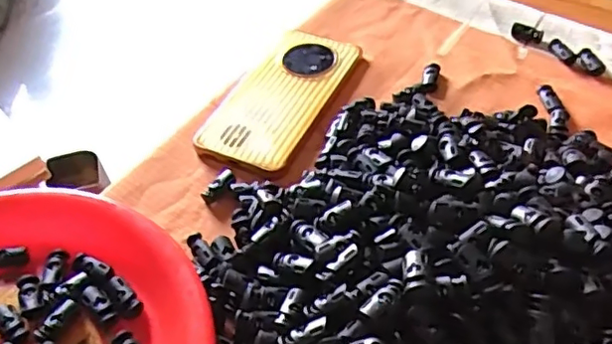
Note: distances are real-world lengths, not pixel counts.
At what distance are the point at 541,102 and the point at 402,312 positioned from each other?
25.4 centimetres

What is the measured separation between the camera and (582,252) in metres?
0.30

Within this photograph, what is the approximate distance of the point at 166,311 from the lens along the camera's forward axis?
352mm

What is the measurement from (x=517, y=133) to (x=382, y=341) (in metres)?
0.21

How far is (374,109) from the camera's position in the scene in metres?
0.46

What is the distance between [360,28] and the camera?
56.1 cm

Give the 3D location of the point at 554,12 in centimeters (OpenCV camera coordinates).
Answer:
(23.3, -14.9, 56.1)

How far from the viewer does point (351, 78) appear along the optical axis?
1.659ft

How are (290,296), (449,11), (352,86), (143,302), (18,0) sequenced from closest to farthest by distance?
1. (290,296)
2. (143,302)
3. (352,86)
4. (449,11)
5. (18,0)

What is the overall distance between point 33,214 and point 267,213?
157 mm

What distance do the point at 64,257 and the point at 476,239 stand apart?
25.6 cm

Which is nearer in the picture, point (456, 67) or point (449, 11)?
point (456, 67)

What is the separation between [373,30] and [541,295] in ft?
1.09

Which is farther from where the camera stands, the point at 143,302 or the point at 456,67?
the point at 456,67

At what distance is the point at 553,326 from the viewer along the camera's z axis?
0.921 ft

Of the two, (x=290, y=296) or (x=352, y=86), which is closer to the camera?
(x=290, y=296)

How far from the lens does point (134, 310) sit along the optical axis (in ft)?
1.19

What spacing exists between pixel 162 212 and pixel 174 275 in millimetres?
82

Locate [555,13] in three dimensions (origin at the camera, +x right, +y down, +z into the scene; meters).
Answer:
(0.231, -0.146, 0.554)

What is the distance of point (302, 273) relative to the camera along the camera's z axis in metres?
0.33

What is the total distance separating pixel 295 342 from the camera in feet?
0.99

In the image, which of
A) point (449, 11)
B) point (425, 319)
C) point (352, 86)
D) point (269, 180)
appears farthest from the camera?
point (449, 11)

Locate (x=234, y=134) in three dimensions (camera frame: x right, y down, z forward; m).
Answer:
(-0.054, -0.028, 0.454)
